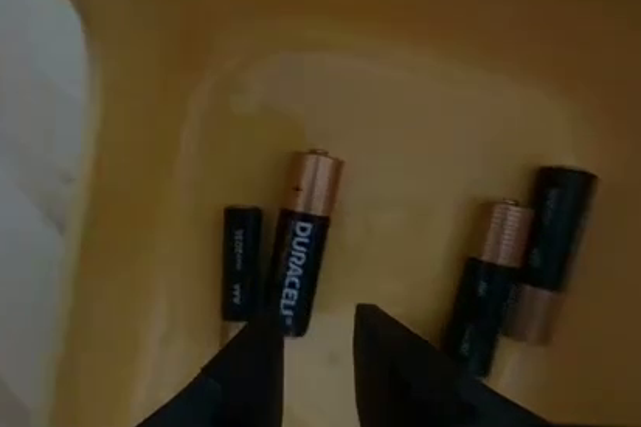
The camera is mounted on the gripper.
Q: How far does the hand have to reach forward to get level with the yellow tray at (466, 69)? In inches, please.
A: 2 inches
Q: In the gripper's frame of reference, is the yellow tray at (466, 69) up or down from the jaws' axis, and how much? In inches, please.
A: Up: 2 inches
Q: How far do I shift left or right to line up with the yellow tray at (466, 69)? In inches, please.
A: Right: 2 inches
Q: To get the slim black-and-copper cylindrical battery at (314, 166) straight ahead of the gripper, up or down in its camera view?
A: Up
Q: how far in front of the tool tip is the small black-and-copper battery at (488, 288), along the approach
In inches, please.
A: 1 inch
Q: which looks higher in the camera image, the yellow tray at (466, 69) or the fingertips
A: The yellow tray at (466, 69)
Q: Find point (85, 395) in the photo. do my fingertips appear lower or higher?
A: Higher
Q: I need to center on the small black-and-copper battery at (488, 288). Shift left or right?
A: Right
